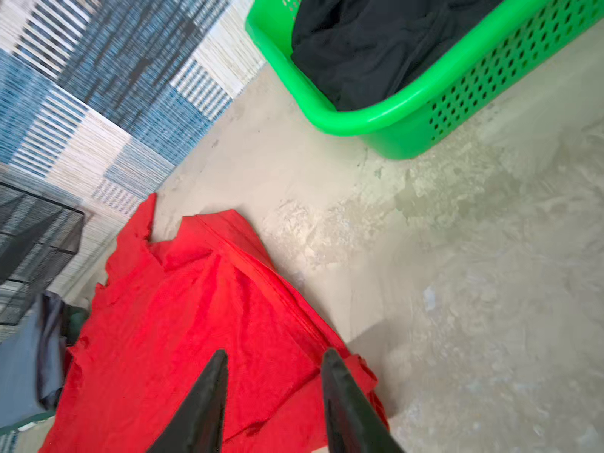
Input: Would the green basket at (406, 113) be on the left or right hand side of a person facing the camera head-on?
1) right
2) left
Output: 2) left
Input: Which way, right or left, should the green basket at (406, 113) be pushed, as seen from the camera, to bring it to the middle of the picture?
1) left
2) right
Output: 1) left
